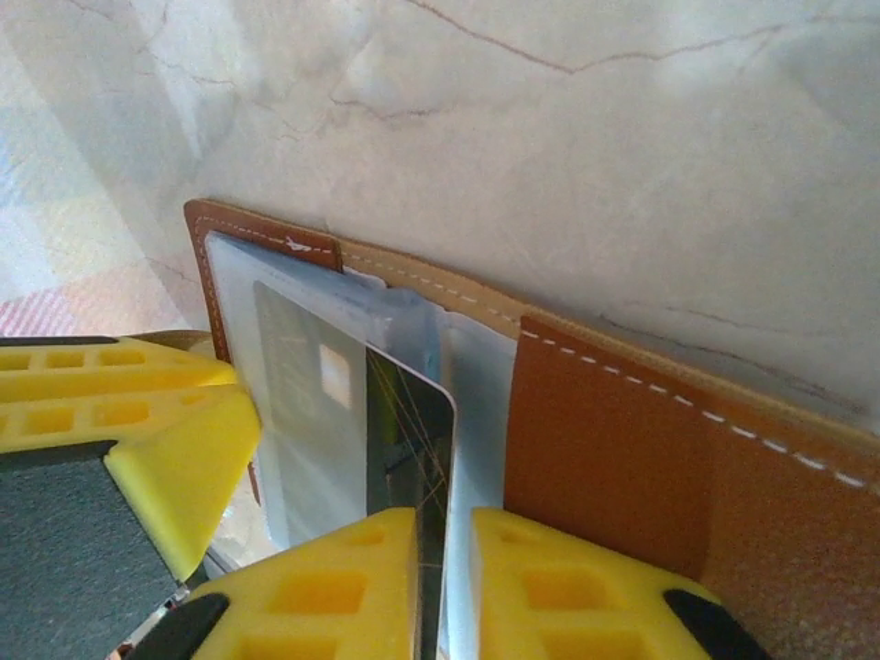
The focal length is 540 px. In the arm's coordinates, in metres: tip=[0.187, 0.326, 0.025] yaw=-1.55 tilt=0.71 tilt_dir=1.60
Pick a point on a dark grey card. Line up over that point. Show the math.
Dark grey card: pixel (409, 448)
Where the gripper would land: (449, 529)
Gap right in the image: about -0.009 m
Gap up in the image: about 0.013 m
Image right, in the arm's axes = (cos(yaw), sin(yaw)) = (cos(-1.55), sin(-1.55)) = (0.021, -1.000)
Image up, in the arm's axes = (-sin(yaw), cos(yaw)) = (1.000, 0.021)
Move = gap right * image right + gap up * image up = -0.009 * (0.021, -1.000) + 0.013 * (1.000, 0.021) = (0.013, 0.009) m
Goal = tip + move = (0.187, 0.326) + (0.013, 0.009) = (0.200, 0.335) m
Distance to move = sqrt(0.013^2 + 0.009^2) = 0.016 m
Lined up before moving (within 0.02 m)? 0.016 < 0.02, so yes
